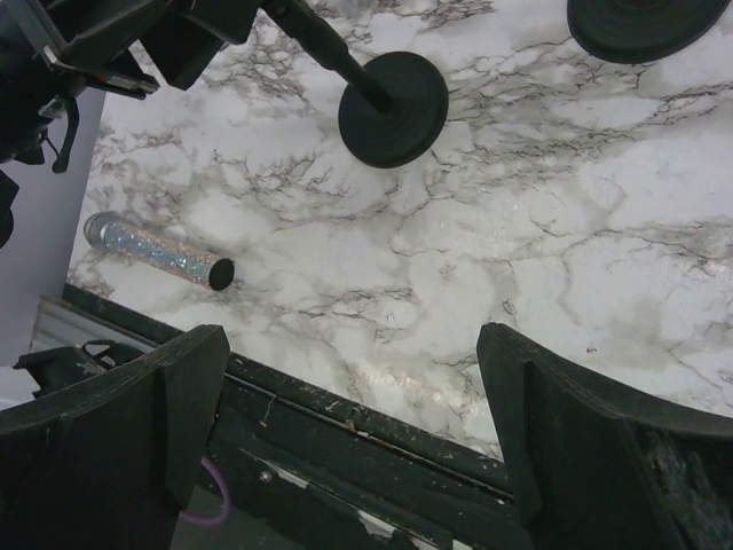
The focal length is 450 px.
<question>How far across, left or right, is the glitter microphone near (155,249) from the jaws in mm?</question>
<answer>left: 240</answer>
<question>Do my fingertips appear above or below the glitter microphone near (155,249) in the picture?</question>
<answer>below</answer>
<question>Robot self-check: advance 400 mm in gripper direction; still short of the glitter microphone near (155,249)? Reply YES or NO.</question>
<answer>NO</answer>
